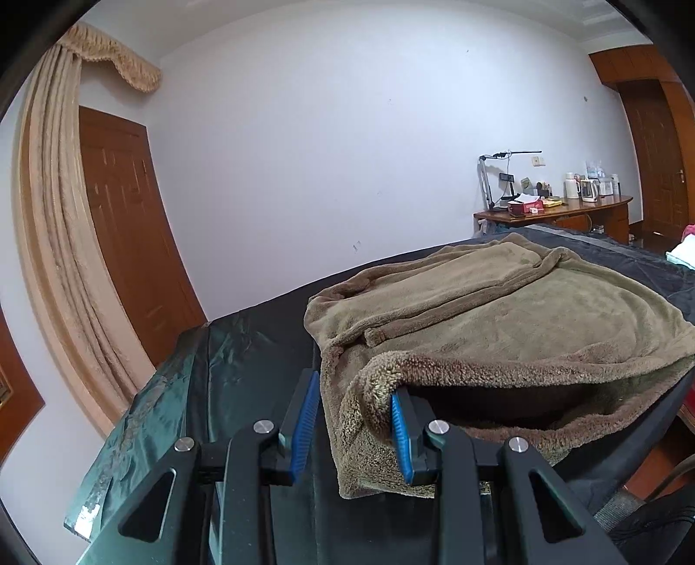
In this image, the depth of the brown fleece garment at (500, 330) is roughly 0.3 metres.
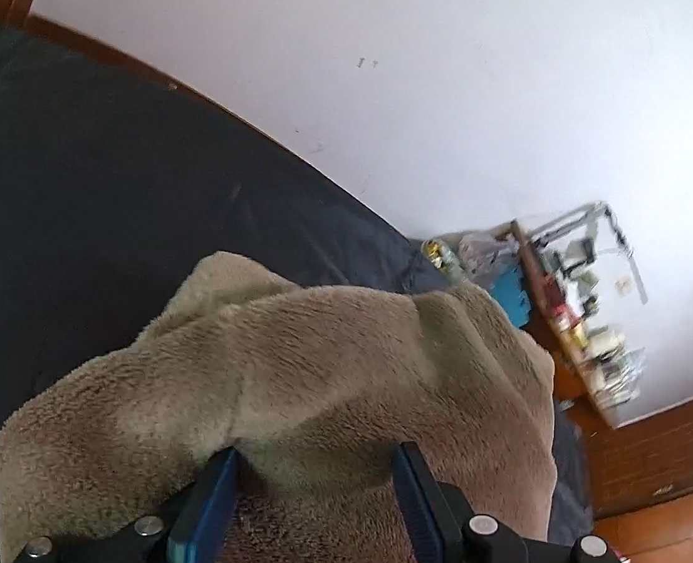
In this image, the depth of the point at (488, 87) is roughly 1.2 metres.
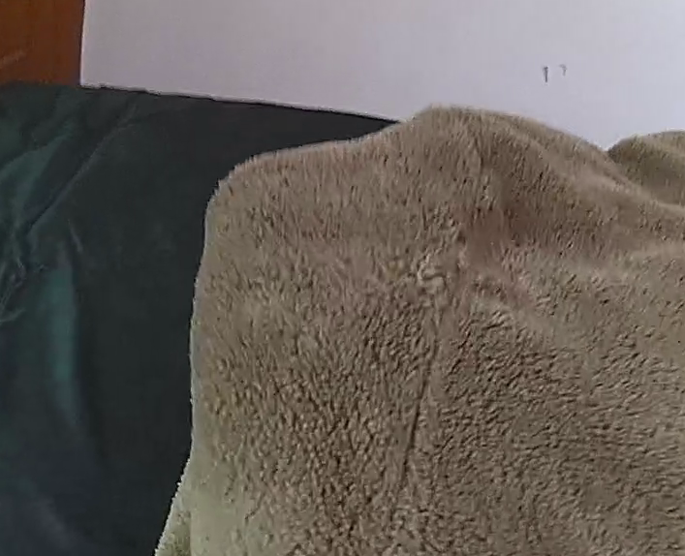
In this image, the depth of the point at (320, 288) is roughly 0.1 metres.
